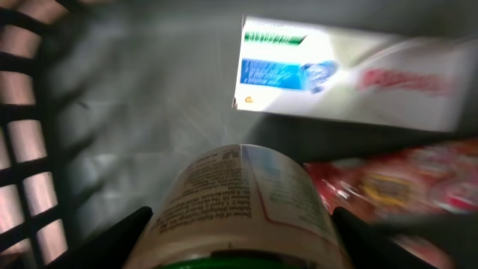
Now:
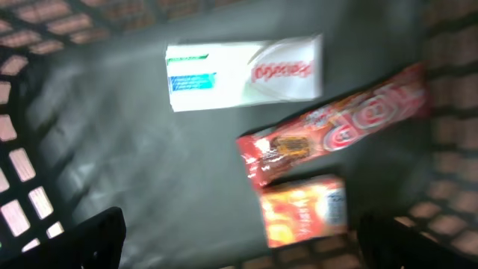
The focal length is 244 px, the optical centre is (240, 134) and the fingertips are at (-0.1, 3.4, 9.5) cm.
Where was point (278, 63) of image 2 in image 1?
[401, 71]
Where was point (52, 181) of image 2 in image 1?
[62, 166]
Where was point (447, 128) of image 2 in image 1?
out of view
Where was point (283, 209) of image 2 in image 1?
out of view
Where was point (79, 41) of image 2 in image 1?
out of view
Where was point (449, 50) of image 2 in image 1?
out of view
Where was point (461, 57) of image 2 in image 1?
out of view
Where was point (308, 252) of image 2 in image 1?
out of view
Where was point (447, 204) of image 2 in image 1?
out of view
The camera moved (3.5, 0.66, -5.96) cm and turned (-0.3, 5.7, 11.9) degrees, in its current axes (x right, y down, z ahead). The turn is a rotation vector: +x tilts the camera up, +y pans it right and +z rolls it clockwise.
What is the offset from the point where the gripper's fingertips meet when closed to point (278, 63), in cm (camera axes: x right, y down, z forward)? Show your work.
Same point in image 1: (401, 71)
Lens distortion: small
With the camera's turn undone = (401, 71) rotated by (0.3, -5.7, -11.9) degrees = (353, 45)
Disparity in x = 353 − 278 = 75 px
Pixels from centre = 353 − 240 = 113 px
Depth = (focal length × move right − pixels from centre × move ahead) / disparity = (244 × 3.5 − 113 × (-5.96)) / 75 = (854 − (-673.48)) / 75 = 1527.48 / 75 = 20.4 cm
Right of the camera = (x − centre x) × depth / focal length = (278 − 240) × 20.4 / 244 = 3.2 cm
Down from the camera = (y − centre y) × depth / focal length = (63 − 134) × 20.4 / 244 = -5.9 cm
Offset = (right, down, depth) − fingertips = (3.2, -5.9, 20.4) − (-0.1, 3.4, 9.5) = (3.3, -9.3, 10.9) cm
Is that point where the fingertips would close? no
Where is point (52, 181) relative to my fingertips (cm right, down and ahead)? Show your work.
Same point in image 1: (62, 166)
Lens distortion: small
With the camera's turn undone = (62, 166) rotated by (0.3, -5.7, -11.9) degrees = (34, 209)
Disparity in y = 209 − 181 = 28 px
Pixels from centre = 209 − 134 = 75 px
Depth = (focal length × move down − pixels from centre × move ahead) / disparity = (244 × 0.66 − 75 × (-5.96)) / 28 = (161.04 − (-447)) / 28 = 608.04 / 28 = 21.7 cm
Right of the camera ≈ -17.0 cm
Down from the camera ≈ 4.3 cm
Offset = (right, down, depth) − fingertips = (-17.0, 4.3, 21.7) − (-0.1, 3.4, 9.5) = (-16.9, 0.9, 12.2) cm
Is that point where the fingertips would close? no
